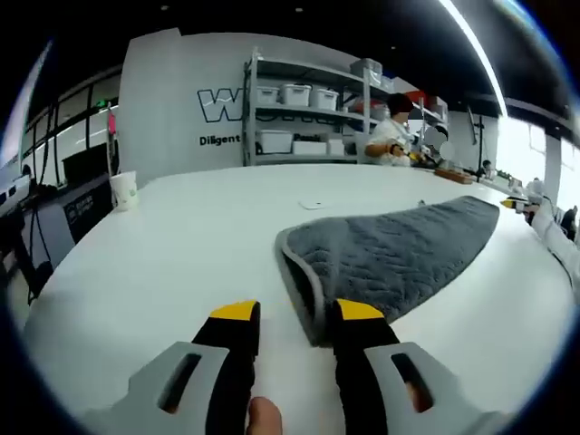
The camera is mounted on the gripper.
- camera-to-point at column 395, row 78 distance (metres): 2.87
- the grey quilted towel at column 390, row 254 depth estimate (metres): 0.20
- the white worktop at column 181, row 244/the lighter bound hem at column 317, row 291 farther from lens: white worktop
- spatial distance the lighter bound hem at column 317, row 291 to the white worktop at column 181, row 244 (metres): 0.19
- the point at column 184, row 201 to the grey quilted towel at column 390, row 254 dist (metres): 0.42
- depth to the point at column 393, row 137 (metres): 1.32
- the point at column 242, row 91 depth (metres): 2.05
